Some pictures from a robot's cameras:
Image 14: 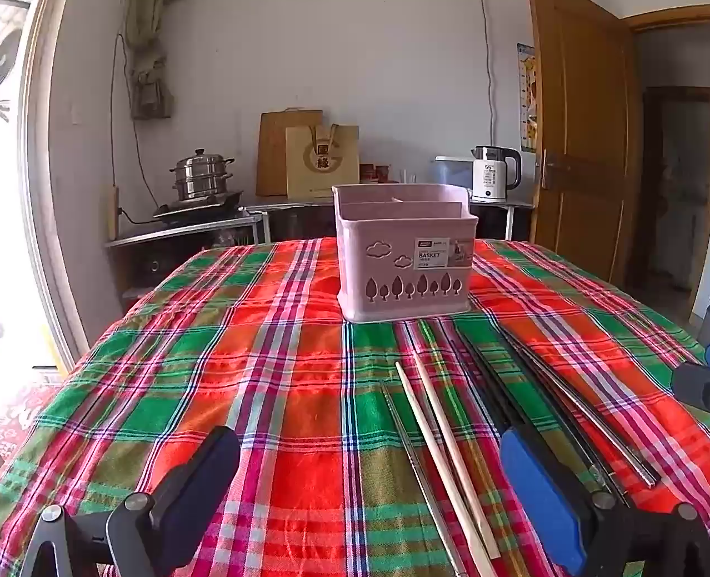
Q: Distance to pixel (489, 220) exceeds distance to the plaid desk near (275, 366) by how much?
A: Depth difference is 1.31 meters.
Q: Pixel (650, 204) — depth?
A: Pixel (650, 204) sits about 2.23 meters away.
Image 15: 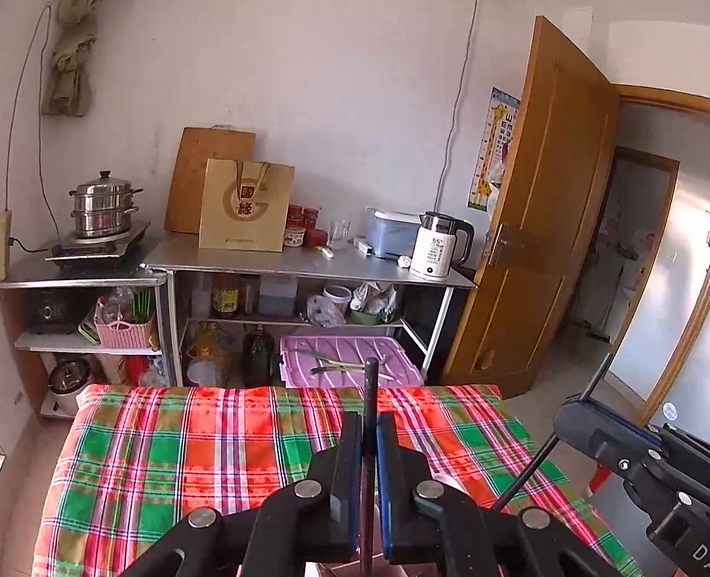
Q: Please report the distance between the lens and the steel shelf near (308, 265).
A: 1.17 meters, roughly.
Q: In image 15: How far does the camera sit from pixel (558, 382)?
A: It's roughly 2.14 meters from the lens.
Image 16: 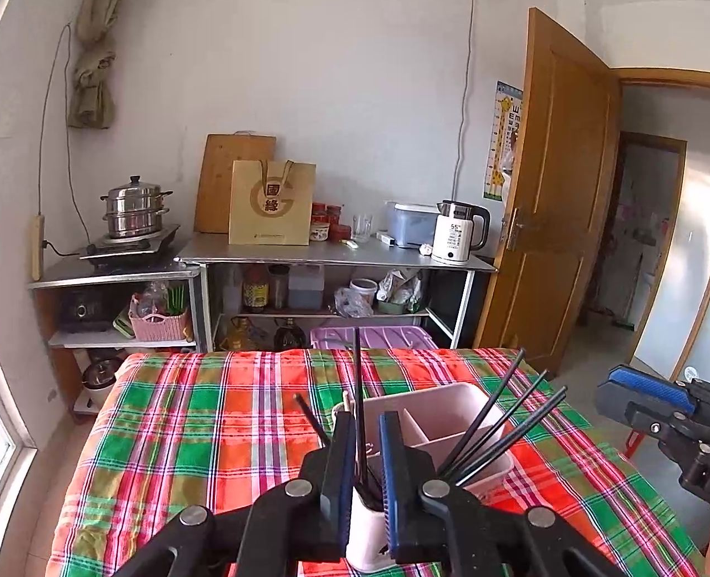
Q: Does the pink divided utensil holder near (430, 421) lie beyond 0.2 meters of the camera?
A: yes
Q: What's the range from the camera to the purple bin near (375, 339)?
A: I'd say 1.48 meters.
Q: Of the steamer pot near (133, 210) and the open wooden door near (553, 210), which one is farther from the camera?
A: That's the open wooden door.
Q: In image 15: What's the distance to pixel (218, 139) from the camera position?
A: It's about 1.22 meters away.
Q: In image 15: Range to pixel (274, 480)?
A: Somewhere near 0.38 meters.
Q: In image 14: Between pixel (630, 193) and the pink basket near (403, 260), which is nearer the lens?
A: The pink basket near (403, 260), by the look of it.
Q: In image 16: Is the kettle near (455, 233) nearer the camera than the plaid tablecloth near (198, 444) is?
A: no
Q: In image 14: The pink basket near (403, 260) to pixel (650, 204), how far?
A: Around 3.37 meters, point to point.
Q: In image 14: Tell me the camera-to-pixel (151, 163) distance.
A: Pixel (151, 163) sits about 1.50 meters away.
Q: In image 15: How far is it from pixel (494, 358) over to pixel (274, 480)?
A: It comes to 1.46 meters.
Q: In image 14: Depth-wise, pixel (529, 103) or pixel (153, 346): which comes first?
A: Pixel (153, 346) is nearer the lens.
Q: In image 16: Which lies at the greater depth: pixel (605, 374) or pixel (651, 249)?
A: Probably pixel (651, 249).
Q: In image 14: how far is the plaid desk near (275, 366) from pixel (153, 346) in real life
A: My estimate is 0.16 meters.
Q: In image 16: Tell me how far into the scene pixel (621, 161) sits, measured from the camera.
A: I'd say 2.42 meters.
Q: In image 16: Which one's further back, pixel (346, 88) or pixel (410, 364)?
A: I think pixel (346, 88).
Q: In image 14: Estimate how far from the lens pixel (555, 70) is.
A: Roughly 1.10 meters from the viewpoint.
